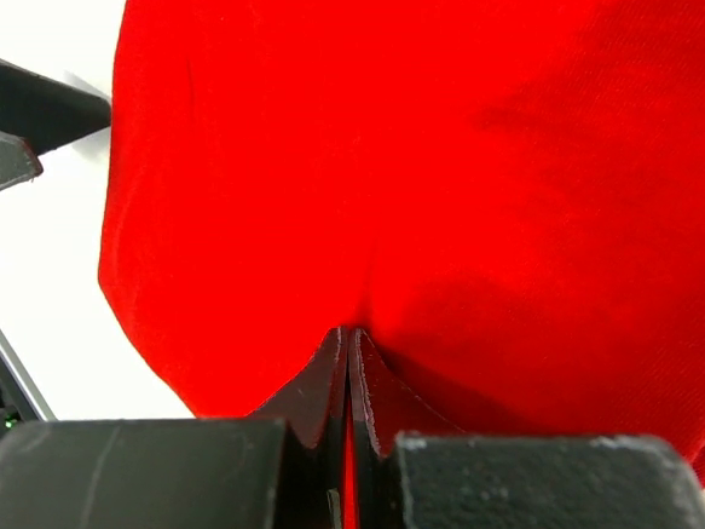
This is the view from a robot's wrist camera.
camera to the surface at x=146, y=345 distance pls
203 millimeters
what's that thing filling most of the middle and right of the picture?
it's a piece of fabric, maybe a cloth or a garment.
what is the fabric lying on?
it's lying on a flat, plain surface.
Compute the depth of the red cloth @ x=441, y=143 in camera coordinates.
119 millimeters
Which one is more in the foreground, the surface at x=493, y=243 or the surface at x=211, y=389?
the surface at x=493, y=243
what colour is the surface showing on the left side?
white
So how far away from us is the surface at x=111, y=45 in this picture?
232 millimeters
